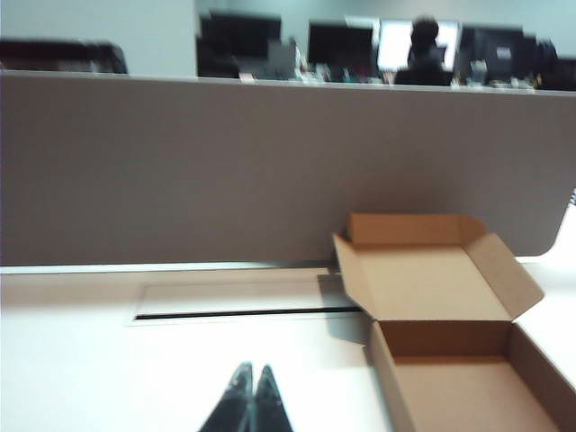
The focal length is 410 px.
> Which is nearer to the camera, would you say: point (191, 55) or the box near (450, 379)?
the box near (450, 379)
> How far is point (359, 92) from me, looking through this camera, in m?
about 0.643 m
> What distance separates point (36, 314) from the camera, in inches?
about 25.0 in
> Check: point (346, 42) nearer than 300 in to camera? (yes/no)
yes
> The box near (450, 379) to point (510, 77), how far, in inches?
about 161.3 in
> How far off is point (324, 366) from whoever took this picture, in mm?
about 560 mm
